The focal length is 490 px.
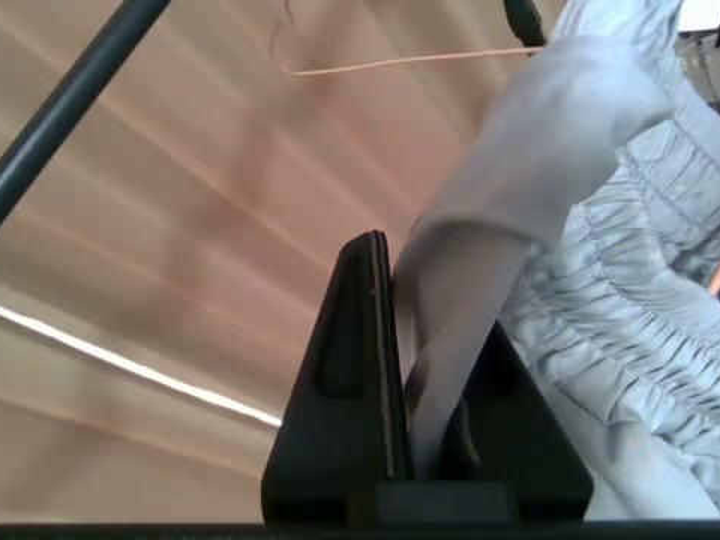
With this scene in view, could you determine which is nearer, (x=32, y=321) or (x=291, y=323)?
(x=32, y=321)

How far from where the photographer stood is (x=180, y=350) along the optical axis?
62.0 cm

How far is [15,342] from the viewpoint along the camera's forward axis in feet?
1.66

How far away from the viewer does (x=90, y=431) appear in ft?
1.90

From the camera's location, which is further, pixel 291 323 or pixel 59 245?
pixel 291 323

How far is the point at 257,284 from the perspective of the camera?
663 millimetres

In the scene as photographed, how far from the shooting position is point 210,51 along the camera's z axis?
54.8 centimetres

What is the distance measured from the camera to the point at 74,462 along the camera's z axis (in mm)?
582

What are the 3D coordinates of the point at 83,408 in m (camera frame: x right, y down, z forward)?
(-0.323, 0.162, 0.566)

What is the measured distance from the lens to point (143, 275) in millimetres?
566

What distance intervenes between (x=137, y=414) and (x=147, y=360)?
0.07 m

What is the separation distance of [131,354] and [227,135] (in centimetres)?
28.8

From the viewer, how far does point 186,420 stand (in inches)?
25.61

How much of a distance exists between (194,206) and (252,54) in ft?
0.63

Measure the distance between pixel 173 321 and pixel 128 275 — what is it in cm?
8.3

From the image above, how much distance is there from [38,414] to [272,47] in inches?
19.83

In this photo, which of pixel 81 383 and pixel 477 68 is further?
pixel 477 68

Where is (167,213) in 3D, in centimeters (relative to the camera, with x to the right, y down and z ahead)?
(-22.3, -6.6, 56.5)

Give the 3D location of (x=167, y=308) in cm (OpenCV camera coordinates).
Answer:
(-23.5, 4.6, 59.4)

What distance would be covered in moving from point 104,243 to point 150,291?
0.08 metres

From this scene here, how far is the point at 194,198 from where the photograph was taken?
0.58m
